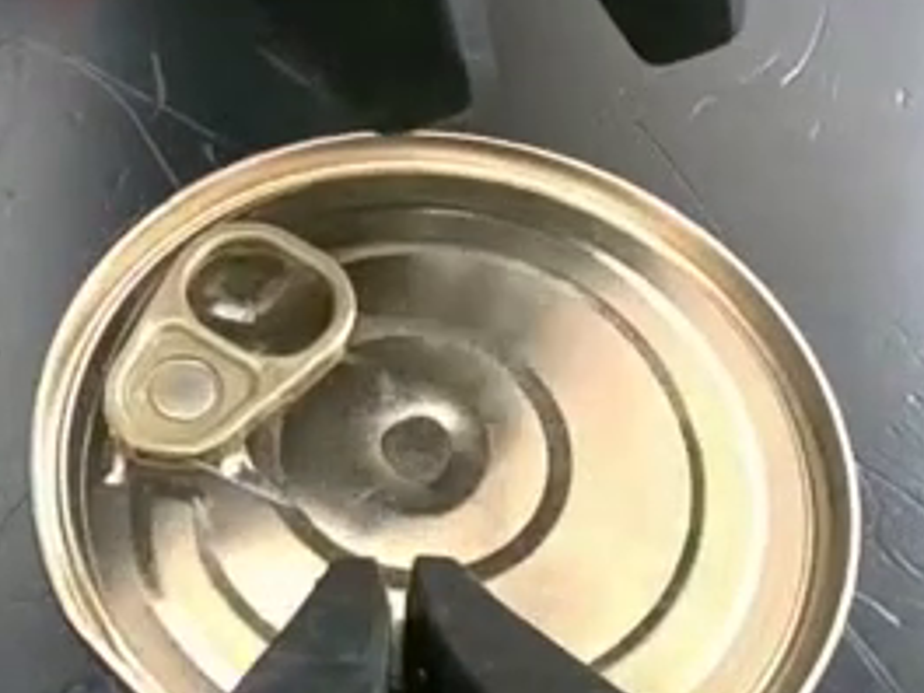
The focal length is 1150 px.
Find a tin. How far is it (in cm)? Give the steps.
Location: (418, 351)
Edges: (33, 429), (851, 458)
Size in the image = √((851 - 33)² + (458 - 429)²) = 819 px
Actual size ≈ 8.4 cm
Depth = focal length × actual size / size in the image = 1150 × 8.4 / 819 = 11.8 cm
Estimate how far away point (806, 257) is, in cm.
18.9
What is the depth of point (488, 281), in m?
0.130
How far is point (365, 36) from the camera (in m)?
0.093
